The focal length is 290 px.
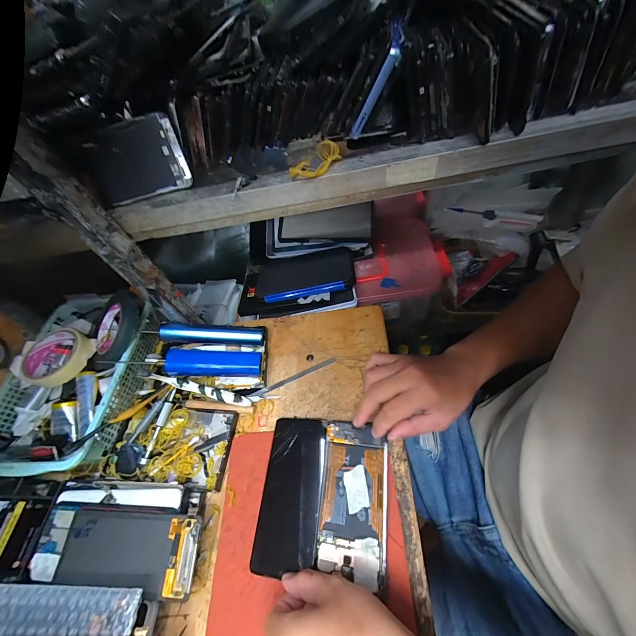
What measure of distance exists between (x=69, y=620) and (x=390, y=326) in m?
0.559

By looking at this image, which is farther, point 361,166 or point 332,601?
point 361,166

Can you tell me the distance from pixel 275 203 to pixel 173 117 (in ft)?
0.428

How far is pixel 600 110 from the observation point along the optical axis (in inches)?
9.92

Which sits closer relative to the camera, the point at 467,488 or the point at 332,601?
the point at 332,601

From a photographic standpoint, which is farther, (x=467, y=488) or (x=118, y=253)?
(x=467, y=488)

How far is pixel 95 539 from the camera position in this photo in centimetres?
31.2

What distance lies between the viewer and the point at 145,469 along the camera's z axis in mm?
372

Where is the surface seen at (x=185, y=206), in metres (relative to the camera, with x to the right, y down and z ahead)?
(-0.145, -0.122, 0.315)

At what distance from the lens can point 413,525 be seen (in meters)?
0.297

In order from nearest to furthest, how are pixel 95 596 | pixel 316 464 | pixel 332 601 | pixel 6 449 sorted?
pixel 332 601 → pixel 95 596 → pixel 6 449 → pixel 316 464

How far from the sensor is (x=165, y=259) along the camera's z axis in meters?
0.713

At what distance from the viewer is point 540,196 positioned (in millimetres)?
489

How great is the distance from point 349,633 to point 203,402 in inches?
11.40

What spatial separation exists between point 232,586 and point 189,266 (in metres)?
0.644

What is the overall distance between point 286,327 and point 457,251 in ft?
1.338

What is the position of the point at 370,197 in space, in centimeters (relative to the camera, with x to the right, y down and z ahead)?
(5.7, -12.9, 31.0)

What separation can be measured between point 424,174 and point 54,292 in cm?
56.6

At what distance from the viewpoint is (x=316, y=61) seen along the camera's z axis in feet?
0.874

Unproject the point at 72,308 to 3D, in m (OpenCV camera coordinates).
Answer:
(-0.417, -0.017, 0.489)

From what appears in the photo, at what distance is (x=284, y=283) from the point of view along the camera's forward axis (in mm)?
555

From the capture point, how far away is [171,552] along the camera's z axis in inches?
11.82

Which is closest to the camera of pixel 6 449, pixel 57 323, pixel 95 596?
pixel 95 596
